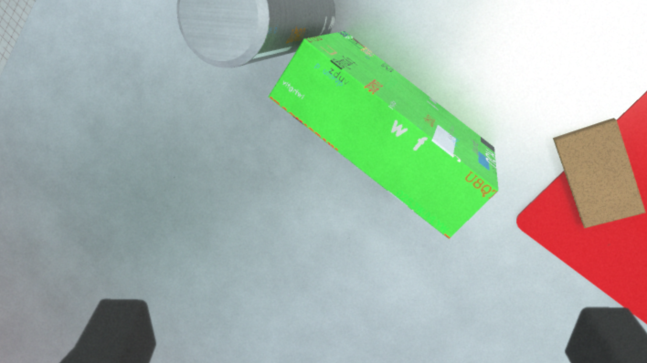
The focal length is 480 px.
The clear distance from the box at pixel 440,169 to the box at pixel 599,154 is 38 mm.
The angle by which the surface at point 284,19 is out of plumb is 0 degrees.
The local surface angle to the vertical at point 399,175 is 90 degrees.
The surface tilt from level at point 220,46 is 0 degrees.
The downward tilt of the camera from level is 64 degrees.
